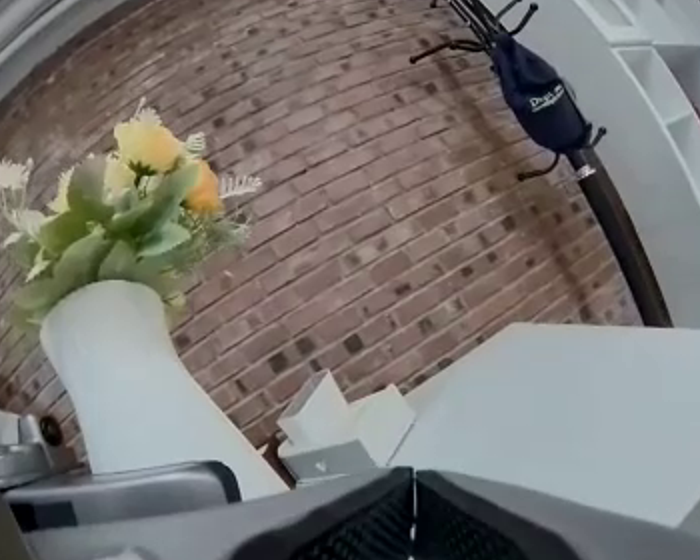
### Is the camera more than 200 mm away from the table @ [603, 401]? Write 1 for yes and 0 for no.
1

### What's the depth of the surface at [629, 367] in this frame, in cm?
I'd say 27.1 cm.

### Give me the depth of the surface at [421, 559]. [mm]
Somewhere near 81 mm.

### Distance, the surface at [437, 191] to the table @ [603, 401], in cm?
About 66.6 cm, straight-line.

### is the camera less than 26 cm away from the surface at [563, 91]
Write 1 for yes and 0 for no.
0

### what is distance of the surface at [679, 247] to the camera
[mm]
I'd say 598 mm.

